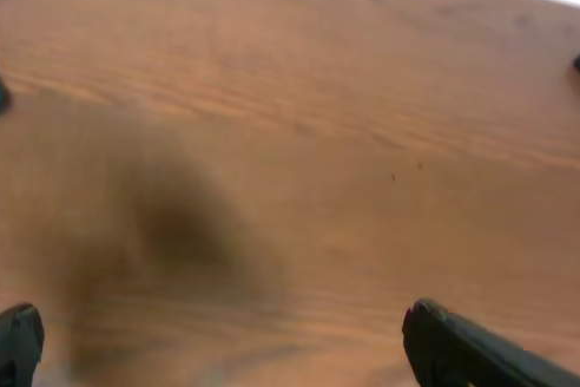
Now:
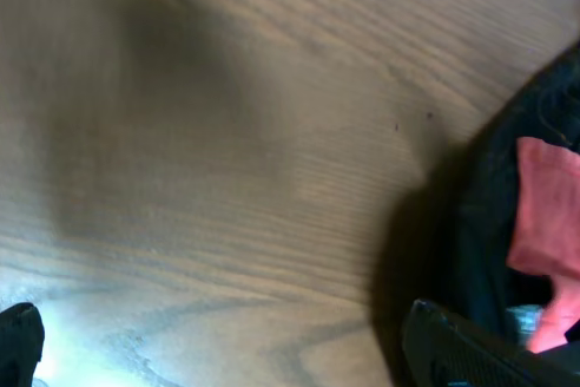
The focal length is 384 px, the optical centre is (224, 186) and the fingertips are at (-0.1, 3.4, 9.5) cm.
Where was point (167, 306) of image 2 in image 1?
[223, 358]
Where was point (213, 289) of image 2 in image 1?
[265, 338]
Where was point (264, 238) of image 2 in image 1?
[302, 284]
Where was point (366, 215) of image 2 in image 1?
[391, 253]
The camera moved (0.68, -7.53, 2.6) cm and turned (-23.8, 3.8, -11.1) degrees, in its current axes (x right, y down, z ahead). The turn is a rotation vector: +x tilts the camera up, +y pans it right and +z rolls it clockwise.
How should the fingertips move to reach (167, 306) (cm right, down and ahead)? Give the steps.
In image 1: (223, 358)
Lens distortion: small
With the camera's turn undone = (223, 358) rotated by (23.8, -3.8, 11.1) degrees = (183, 184)
Shift in y = 184 - 306 = -122 px
Pixels from centre = 184 - 186 = -2 px
Depth = (focal length × move down - pixels from centre × move ahead) / shift = (384 × (-7.53) - (-2) × 2.6) / (-122) = (-2891.52 - (-5.2)) / (-122) = -2886.32 / (-122) = 23.7 cm
Right of the camera = (x - centre x) × depth / focal length = (167 - 224) × 23.7 / 384 = -3.5 cm
Down from the camera = (y - centre y) × depth / focal length = (306 - 186) × 23.7 / 384 = 7.4 cm
Offset = (right, down, depth) - fingertips = (-3.5, 7.4, 23.7) - (-0.1, 3.4, 9.5) = (-3.4, 4.0, 14.2) cm
Would the fingertips close on that exact spot? no
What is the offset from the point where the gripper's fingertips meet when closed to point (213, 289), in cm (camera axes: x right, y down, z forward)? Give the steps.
In image 1: (265, 338)
Lens distortion: small
With the camera's turn undone = (265, 338) rotated by (23.8, -3.8, 11.1) degrees = (224, 174)
Shift in y = 174 - 289 = -115 px
Pixels from centre = 174 - 186 = -12 px
Depth = (focal length × move down - pixels from centre × move ahead) / shift = (384 × (-7.53) - (-12) × 2.6) / (-115) = (-2891.52 - (-31.2)) / (-115) = -2860.32 / (-115) = 24.9 cm
Right of the camera = (x - centre x) × depth / focal length = (213 - 224) × 24.9 / 384 = -0.7 cm
Down from the camera = (y - centre y) × depth / focal length = (289 - 186) × 24.9 / 384 = 6.7 cm
Offset = (right, down, depth) - fingertips = (-0.7, 6.7, 24.9) - (-0.1, 3.4, 9.5) = (-0.6, 3.3, 15.4) cm
Would the fingertips close on that exact spot? no
